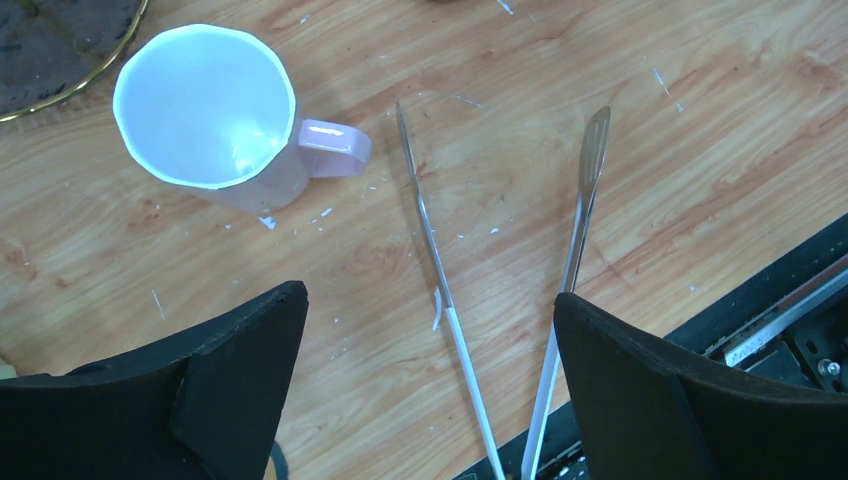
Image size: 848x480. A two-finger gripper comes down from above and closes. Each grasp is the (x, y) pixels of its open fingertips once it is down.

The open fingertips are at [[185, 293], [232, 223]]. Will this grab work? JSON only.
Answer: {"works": false, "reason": "finger_hits_object"}

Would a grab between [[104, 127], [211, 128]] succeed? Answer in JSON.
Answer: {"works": true}

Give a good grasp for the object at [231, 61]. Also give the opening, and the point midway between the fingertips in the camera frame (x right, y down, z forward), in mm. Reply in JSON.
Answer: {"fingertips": [[191, 206], [301, 81]], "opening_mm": 90, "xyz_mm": [-100, -56, 234]}

